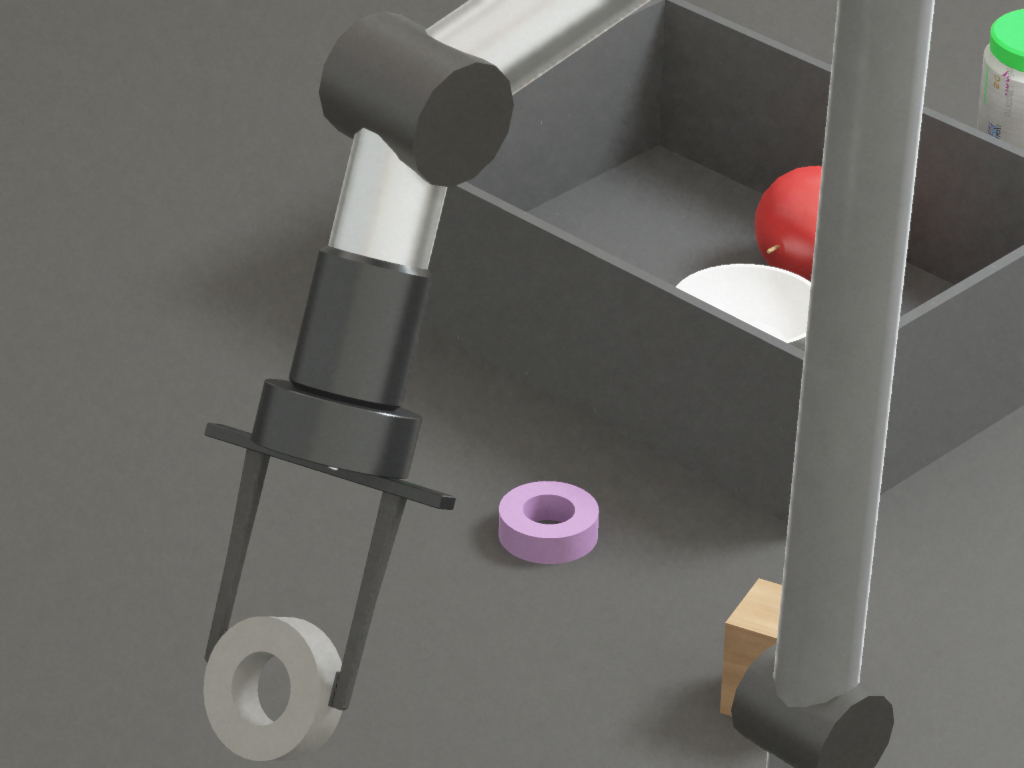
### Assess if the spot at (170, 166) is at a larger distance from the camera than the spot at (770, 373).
Yes

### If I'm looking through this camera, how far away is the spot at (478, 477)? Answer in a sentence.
The camera sees the spot at (478, 477) at a depth of 2.30 metres.

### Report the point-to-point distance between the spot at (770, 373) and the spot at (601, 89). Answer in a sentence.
Measured in 3D, the distance from the spot at (770, 373) to the spot at (601, 89) is 0.42 metres.

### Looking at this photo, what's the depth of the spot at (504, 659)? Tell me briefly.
The depth of the spot at (504, 659) is 2.14 metres.

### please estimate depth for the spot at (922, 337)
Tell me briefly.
The depth of the spot at (922, 337) is 2.25 metres.

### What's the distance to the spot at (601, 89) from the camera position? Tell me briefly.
The scene depth at the spot at (601, 89) is 2.58 metres.

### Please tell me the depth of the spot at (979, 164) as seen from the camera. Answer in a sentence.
The spot at (979, 164) lies at roughly 2.44 metres from the camera.

